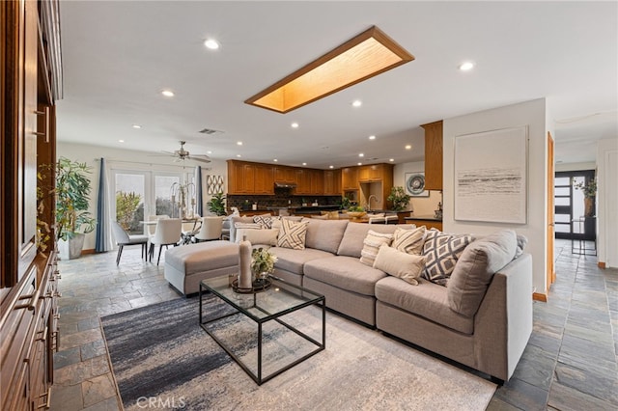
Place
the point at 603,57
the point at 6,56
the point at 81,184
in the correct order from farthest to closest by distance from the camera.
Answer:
the point at 81,184 → the point at 603,57 → the point at 6,56

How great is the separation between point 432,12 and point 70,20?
235 centimetres

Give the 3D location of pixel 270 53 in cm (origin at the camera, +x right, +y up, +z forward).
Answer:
(-30, 121, 212)

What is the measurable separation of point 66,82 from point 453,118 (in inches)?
179

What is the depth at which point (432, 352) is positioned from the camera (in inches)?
83.4

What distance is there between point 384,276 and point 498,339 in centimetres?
97

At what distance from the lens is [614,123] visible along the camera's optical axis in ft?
12.9

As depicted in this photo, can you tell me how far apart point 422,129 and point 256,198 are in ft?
18.5

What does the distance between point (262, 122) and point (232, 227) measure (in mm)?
1901

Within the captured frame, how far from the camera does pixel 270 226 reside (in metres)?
4.33

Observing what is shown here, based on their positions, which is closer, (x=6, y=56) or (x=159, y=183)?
(x=6, y=56)

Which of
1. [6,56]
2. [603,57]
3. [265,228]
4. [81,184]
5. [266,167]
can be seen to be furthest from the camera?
[266,167]

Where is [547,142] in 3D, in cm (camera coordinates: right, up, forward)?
(287, 76, 321)

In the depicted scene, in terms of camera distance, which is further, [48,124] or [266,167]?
[266,167]

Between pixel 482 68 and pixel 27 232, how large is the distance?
3.13 meters

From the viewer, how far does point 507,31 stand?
185 centimetres

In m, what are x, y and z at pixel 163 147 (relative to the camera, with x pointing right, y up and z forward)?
(-3.20, 1.29, 5.88)

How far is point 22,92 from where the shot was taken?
70cm

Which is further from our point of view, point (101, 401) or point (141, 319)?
point (141, 319)

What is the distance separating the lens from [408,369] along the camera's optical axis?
1.91 m

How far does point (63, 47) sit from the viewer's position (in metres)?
2.04

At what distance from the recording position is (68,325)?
259 cm

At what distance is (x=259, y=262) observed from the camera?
245cm
